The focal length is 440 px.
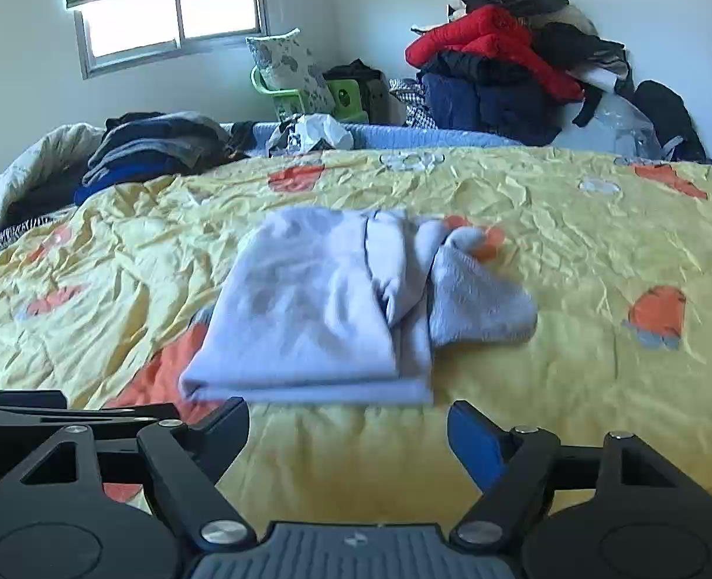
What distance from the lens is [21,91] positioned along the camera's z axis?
4.632 ft

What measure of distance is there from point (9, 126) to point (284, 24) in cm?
169.4

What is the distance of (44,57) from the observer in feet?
4.705

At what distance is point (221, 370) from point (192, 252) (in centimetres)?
22.6

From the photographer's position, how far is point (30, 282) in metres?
0.432

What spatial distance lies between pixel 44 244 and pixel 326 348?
53.8 centimetres

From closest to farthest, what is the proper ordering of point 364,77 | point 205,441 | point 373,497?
point 205,441 < point 373,497 < point 364,77

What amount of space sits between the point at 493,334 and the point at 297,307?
128 millimetres

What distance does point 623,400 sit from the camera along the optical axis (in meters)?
0.211

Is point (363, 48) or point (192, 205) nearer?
point (192, 205)

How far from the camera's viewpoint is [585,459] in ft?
0.260

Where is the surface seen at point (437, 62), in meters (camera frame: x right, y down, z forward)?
(0.314, -0.876, 1.499)

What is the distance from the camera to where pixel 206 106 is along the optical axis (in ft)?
7.026

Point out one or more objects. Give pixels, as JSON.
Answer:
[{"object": "window", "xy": [173, 22]}]

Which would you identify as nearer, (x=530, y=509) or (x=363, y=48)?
(x=530, y=509)

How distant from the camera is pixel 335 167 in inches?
26.61

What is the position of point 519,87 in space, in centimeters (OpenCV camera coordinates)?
(57.6, -71.7, 134.4)

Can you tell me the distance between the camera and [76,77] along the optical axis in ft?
5.226
